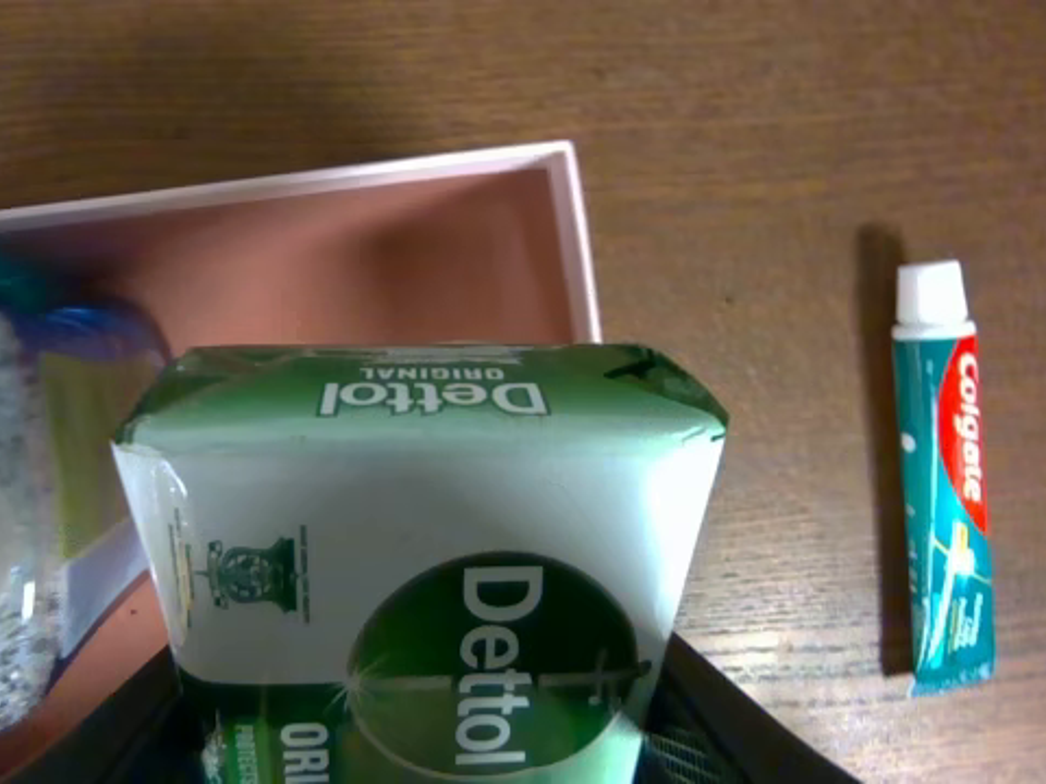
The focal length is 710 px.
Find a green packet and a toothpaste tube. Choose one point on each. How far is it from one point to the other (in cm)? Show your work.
Green packet: pixel (417, 508), depth ~ 6.4 cm
Toothpaste tube: pixel (935, 329), depth ~ 21.7 cm
Offset across the image ~ 16.0 cm
Depth offset = 21.7 - 6.4 = 15.3 cm
Distance = sqrt(offset across the image**2 + depth offset**2) = sqrt(16.0**2 + 15.3**2) = 22.1 cm
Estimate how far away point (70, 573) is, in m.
0.131
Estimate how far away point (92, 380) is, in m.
0.149
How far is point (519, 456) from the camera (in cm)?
6.3
